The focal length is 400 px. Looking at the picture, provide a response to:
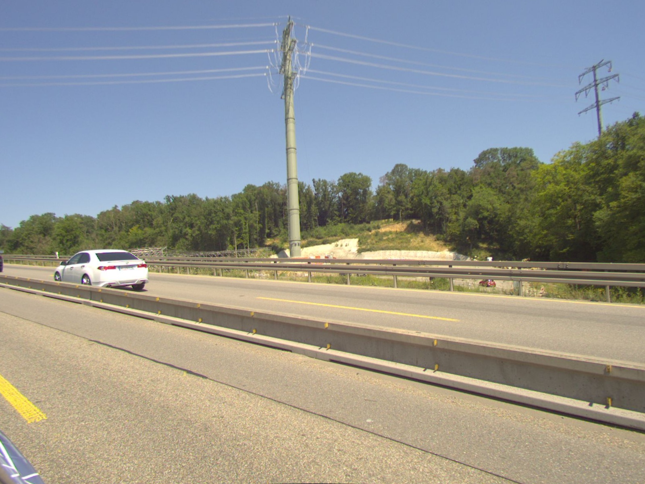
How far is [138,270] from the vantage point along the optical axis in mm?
12058

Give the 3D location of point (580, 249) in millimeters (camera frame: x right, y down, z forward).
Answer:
(50839, 1540, 80068)

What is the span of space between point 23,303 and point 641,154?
215 ft

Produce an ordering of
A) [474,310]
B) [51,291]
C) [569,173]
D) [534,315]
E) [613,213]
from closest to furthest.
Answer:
[534,315] → [474,310] → [51,291] → [613,213] → [569,173]

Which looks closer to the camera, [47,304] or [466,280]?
[47,304]

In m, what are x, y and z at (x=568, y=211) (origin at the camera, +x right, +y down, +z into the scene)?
(44.54, -5.44, 73.51)

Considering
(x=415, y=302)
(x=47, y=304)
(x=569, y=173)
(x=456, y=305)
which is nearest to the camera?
(x=456, y=305)

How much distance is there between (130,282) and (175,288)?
9.51ft

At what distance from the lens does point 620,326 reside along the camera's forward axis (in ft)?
23.4

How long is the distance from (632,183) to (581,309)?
5411 cm

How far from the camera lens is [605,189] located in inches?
2720

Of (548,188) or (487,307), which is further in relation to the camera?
(548,188)

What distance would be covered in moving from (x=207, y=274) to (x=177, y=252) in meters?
3.41

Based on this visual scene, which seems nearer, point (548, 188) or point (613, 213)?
point (613, 213)

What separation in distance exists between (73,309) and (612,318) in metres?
11.8

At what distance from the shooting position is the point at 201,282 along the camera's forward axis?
55.9ft

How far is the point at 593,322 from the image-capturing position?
7137mm

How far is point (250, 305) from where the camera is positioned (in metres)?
10.1

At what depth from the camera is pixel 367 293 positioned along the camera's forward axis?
12.1m

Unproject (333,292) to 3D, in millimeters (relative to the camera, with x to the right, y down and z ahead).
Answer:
(349, 1499, 12359)

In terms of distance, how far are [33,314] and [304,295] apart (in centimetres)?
677

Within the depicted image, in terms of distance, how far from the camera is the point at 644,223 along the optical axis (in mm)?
46729

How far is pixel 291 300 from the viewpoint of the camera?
428 inches
